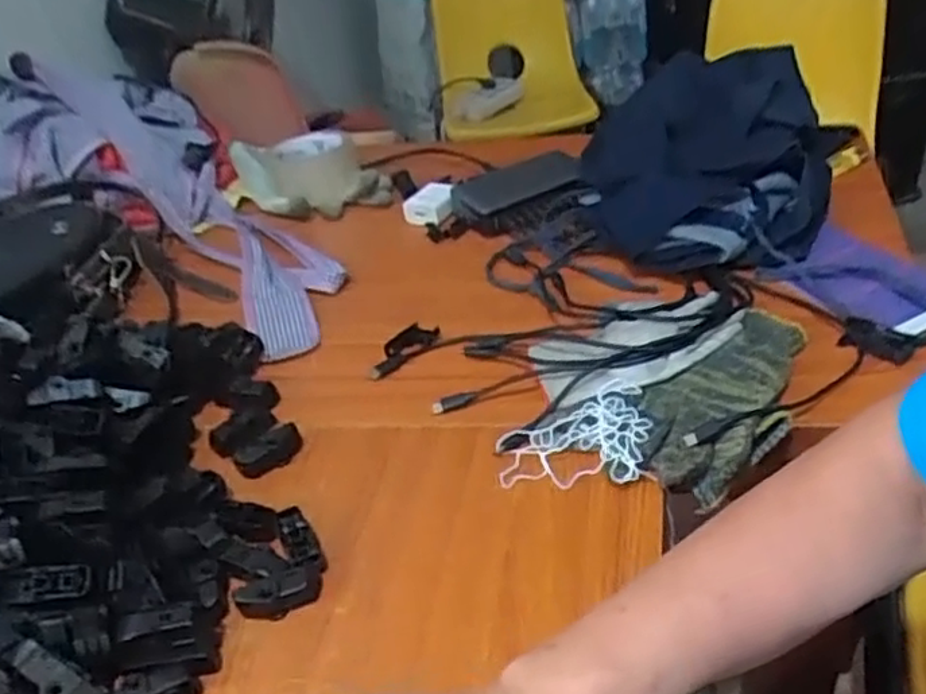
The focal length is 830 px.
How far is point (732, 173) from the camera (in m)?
0.746
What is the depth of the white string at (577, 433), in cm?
54.4
